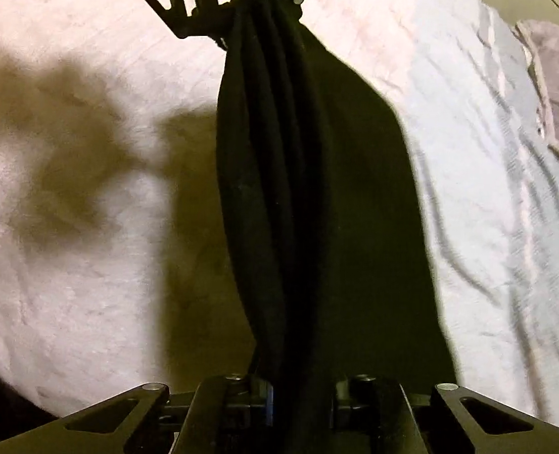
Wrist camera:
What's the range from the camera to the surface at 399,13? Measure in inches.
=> approx. 23.6 in
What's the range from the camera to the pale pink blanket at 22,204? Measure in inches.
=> approx. 8.6 in
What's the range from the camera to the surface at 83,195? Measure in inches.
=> approx. 9.4 in
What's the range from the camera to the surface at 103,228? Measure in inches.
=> approx. 9.2 in
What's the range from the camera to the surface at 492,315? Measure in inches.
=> approx. 13.3 in
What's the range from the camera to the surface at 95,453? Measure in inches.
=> approx. 2.1 in
